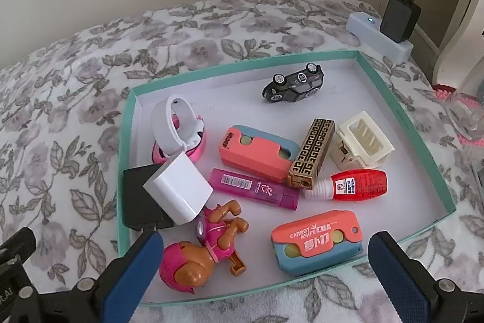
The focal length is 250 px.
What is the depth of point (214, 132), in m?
0.254
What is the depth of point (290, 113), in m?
0.267
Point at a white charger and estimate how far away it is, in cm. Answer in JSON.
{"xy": [179, 190], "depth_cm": 17.4}
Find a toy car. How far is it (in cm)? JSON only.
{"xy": [296, 85], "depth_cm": 25.3}
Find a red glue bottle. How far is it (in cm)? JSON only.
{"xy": [356, 186], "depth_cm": 20.0}
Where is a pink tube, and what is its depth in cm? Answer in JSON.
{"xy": [255, 190], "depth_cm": 20.9}
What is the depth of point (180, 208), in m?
0.173
